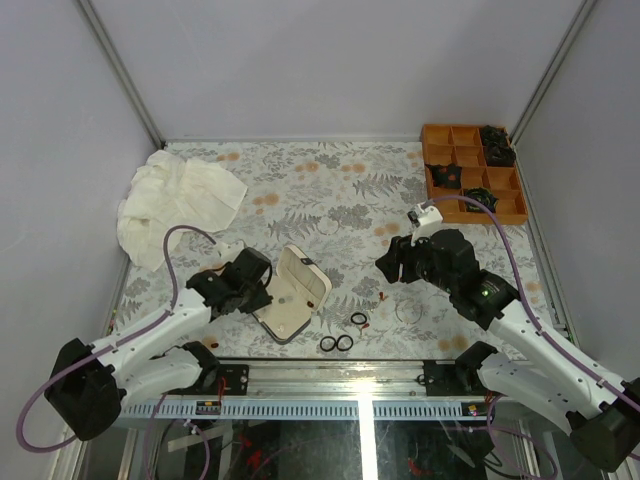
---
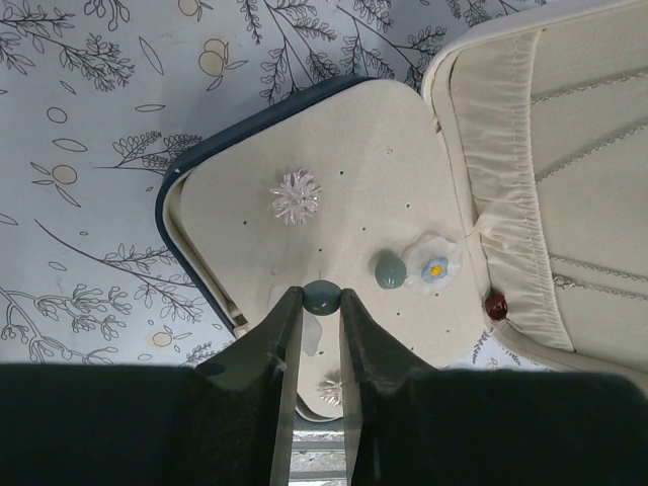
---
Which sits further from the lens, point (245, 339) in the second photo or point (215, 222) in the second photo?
Point (215, 222) in the second photo is deeper.
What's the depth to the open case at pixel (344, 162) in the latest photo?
Approximately 14.8 centimetres.
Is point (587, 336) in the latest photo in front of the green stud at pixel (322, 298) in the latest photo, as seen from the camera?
no
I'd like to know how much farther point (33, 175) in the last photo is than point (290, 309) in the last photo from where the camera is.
by 3.3 centimetres
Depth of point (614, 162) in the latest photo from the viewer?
The camera is 12.5 centimetres from point (614, 162) in the latest photo.
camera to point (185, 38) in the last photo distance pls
14.6 centimetres.
